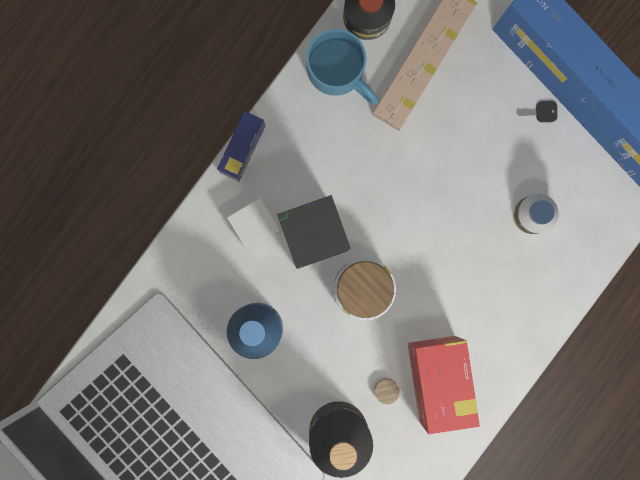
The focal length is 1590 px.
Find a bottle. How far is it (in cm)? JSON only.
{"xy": [535, 214], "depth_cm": 197.7}
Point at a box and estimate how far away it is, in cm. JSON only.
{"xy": [423, 61], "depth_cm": 204.7}
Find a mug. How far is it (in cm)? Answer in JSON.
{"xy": [338, 64], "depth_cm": 207.7}
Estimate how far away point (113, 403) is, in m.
2.06
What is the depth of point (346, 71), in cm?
207.7
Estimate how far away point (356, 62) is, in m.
2.08
